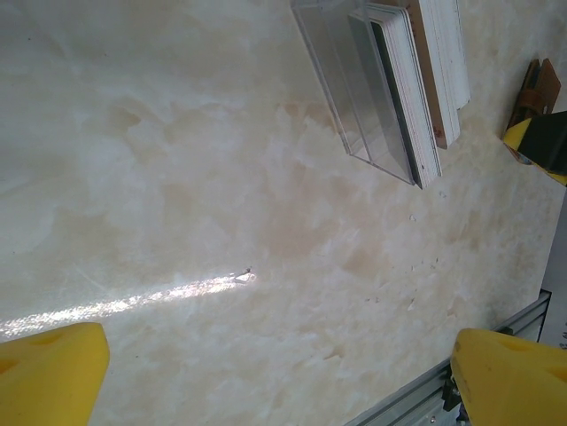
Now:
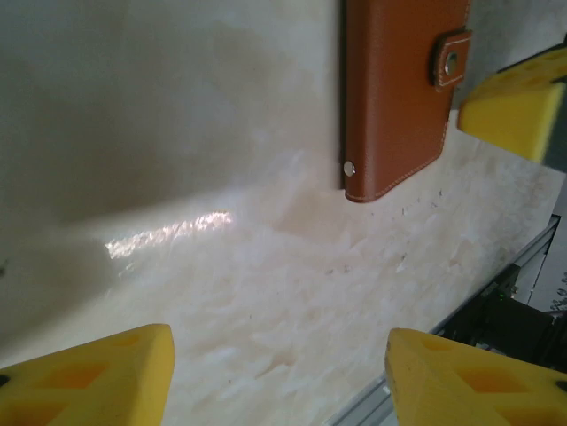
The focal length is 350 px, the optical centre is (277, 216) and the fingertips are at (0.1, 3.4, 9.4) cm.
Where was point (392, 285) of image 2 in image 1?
[404, 319]
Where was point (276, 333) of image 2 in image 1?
[337, 332]
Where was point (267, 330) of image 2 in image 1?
[333, 328]
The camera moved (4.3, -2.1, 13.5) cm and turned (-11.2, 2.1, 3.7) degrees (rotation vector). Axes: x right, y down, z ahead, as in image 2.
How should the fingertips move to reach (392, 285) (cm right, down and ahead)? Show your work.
Match in image 1: (404, 319)
Lens distortion: small
Without the rotation = (404, 319) rotated by (11.2, -2.1, -3.7) degrees = (389, 240)
Parallax in y = 240 − 285 = -45 px
Pixels from centre = 240 − 216 = 24 px
Depth = (focal length × move down − pixels from centre × move ahead) / parallax = (350 × (-2.1) − 24 × 13.5) / (-45) = (-735 − 324) / (-45) = -1059 / (-45) = 23.5 cm
Right of the camera = (x − centre x) × depth / focal length = (392 − 277) × 23.5 / 350 = 7.7 cm
Down from the camera = (y − centre y) × depth / focal length = (285 − 216) × 23.5 / 350 = 4.6 cm
Offset = (right, down, depth) − fingertips = (7.7, 4.6, 23.5) − (0.1, 3.4, 9.4) = (7.6, 1.2, 14.1) cm
Would the fingertips close on that exact spot? no
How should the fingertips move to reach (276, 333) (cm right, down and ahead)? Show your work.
Match in image 1: (337, 332)
Lens distortion: small
Without the rotation = (337, 332) rotated by (11.2, -2.1, -3.7) degrees = (326, 256)
Parallax in y = 256 − 333 = -77 px
Pixels from centre = 256 − 216 = 40 px
Depth = (focal length × move down − pixels from centre × move ahead) / parallax = (350 × (-2.1) − 40 × 13.5) / (-77) = (-735 − 540) / (-77) = -1275 / (-77) = 16.6 cm
Right of the camera = (x − centre x) × depth / focal length = (276 − 277) × 16.6 / 350 = 0.0 cm
Down from the camera = (y − centre y) × depth / focal length = (333 − 216) × 16.6 / 350 = 5.5 cm
Offset = (right, down, depth) − fingertips = (0.0, 5.5, 16.6) − (0.1, 3.4, 9.4) = (-0.1, 2.1, 7.2) cm
Would the fingertips close on that exact spot? no
